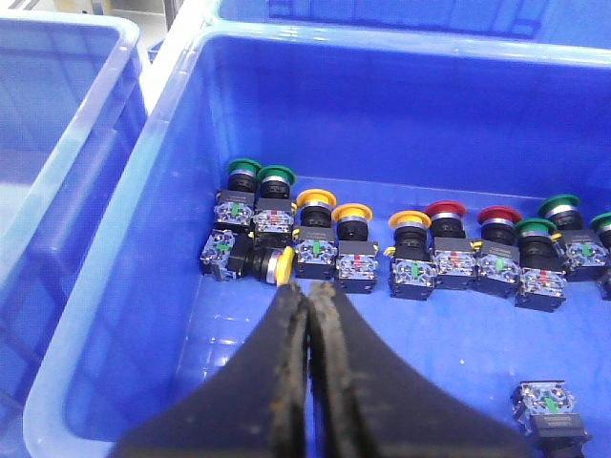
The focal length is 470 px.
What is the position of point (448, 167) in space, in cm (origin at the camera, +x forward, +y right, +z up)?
(46.5, 14.0, 4.0)

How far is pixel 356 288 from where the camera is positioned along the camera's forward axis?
1.331 ft

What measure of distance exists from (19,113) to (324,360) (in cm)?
47.6

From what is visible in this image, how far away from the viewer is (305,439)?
0.08m

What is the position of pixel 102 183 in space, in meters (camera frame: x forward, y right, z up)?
(0.318, -0.138, 0.016)

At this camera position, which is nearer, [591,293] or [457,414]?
[457,414]

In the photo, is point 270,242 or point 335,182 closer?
point 270,242

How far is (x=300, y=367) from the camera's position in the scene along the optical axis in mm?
91

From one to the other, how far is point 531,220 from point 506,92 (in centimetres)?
12.0

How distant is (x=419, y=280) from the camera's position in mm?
396

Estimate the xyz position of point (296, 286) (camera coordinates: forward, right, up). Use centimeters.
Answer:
(11.5, -0.2, -1.9)

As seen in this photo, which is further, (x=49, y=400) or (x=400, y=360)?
(x=49, y=400)

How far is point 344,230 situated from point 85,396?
253 mm

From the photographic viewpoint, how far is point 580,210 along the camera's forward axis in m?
0.47

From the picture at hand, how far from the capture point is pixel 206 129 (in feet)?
1.30

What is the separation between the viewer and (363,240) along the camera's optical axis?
41.6 cm

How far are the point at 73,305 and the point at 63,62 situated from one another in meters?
0.27

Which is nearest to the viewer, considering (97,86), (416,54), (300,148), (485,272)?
(97,86)

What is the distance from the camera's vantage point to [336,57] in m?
0.38

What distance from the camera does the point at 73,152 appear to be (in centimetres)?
29.1

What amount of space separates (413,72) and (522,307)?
22.4cm

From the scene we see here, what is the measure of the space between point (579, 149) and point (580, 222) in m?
0.07

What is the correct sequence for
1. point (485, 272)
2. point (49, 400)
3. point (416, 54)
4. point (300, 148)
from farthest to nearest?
point (300, 148)
point (485, 272)
point (416, 54)
point (49, 400)
